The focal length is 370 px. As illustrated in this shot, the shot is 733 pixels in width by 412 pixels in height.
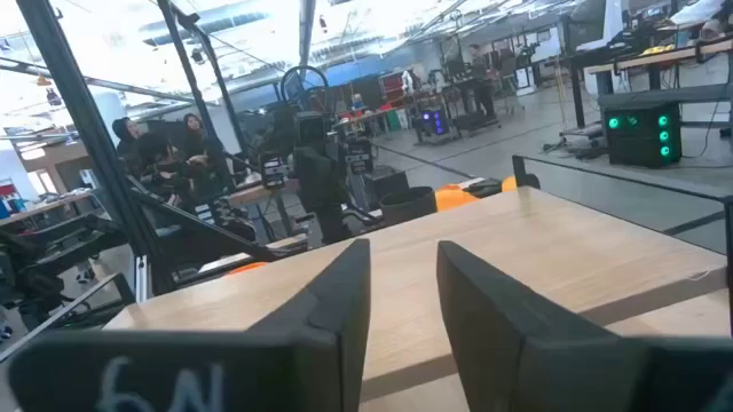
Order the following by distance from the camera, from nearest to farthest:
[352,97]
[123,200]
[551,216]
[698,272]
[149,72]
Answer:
1. [698,272]
2. [551,216]
3. [123,200]
4. [149,72]
5. [352,97]

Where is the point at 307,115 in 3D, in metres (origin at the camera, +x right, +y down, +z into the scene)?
(-0.098, -0.149, 0.613)

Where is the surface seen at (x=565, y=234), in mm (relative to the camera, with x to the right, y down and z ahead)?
(133, 19, 249)

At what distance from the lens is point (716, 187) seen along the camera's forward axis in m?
2.343

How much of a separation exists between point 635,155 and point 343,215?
3329 mm

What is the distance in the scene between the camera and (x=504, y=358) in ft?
0.213

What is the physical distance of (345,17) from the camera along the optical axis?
4386 mm

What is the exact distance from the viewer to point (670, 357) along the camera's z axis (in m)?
0.035

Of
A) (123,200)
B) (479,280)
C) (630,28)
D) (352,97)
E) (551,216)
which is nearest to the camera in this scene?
(479,280)

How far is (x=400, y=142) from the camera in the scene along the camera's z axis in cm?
478.7

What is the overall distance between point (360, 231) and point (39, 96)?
4614mm

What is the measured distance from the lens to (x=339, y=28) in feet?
14.425

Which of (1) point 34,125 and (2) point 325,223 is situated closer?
(2) point 325,223

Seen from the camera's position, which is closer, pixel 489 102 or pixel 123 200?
pixel 123 200

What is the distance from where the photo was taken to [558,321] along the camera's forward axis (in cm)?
6.3

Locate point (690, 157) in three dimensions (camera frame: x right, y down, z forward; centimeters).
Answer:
(256.0, -38.1, 291.3)

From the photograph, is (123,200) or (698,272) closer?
(698,272)

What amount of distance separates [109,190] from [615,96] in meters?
3.899

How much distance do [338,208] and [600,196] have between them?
2662 millimetres

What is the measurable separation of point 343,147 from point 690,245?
513mm

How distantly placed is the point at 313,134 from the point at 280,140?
0.055 m

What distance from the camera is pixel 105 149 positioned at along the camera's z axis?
0.663 m

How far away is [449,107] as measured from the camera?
189.98 inches
